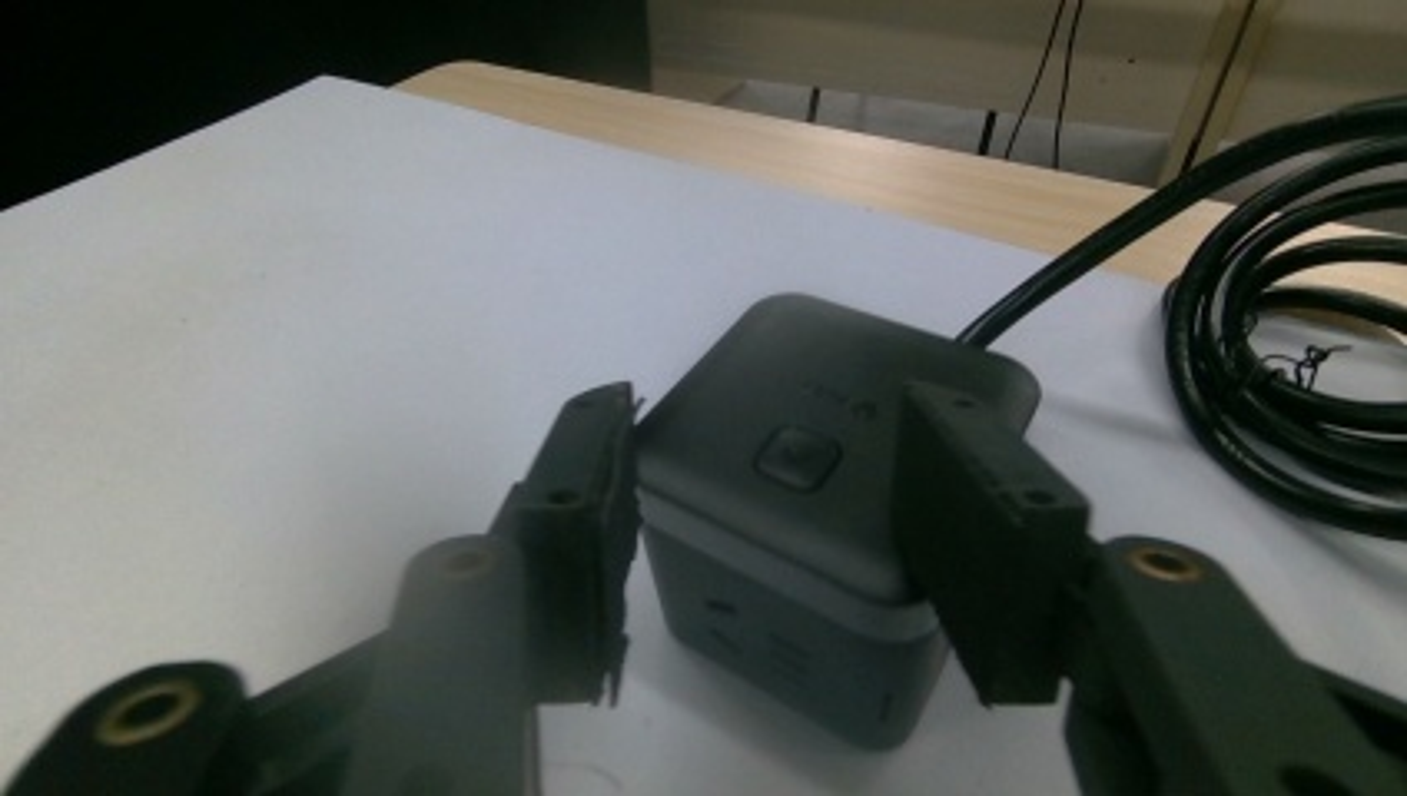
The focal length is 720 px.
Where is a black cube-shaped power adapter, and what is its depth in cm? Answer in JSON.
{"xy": [788, 595], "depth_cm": 11.7}
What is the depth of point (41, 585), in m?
0.190
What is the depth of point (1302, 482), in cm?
16.3
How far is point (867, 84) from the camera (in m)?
1.342
